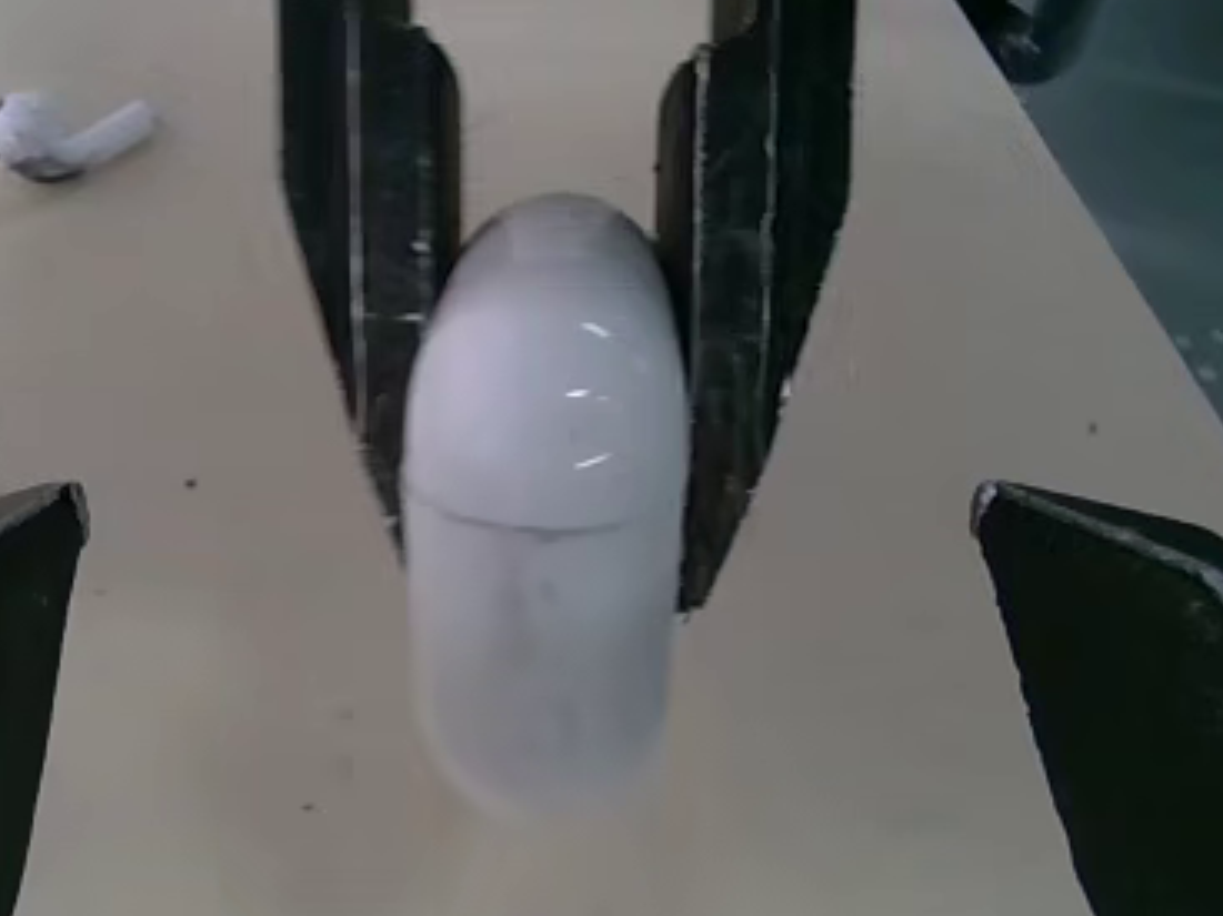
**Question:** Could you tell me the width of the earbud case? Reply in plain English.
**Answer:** It's about 0.021 metres across.

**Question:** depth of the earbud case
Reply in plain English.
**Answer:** That's 0.090 metres.

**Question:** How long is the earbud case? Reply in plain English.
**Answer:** Looks like 0.047 metres.

